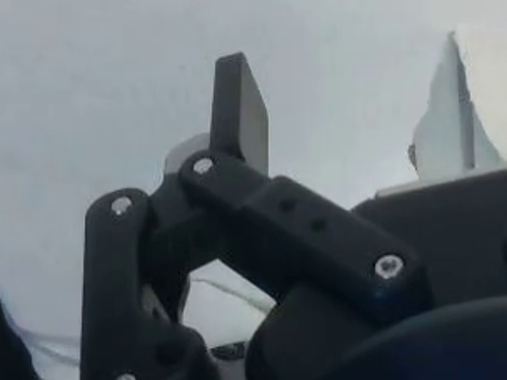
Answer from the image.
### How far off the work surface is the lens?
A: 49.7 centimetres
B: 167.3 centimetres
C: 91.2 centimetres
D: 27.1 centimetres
A

